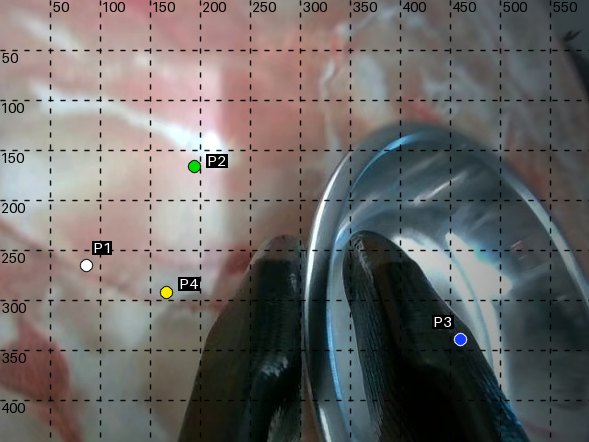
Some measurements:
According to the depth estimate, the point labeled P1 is 10.9 centimeters from the camera.
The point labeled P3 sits 6.4 centimeters from the camera.
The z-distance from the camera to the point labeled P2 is 13.9 centimeters.
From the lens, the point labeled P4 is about 11.7 centimeters away.
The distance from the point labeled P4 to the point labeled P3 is 8.7 centimeters.
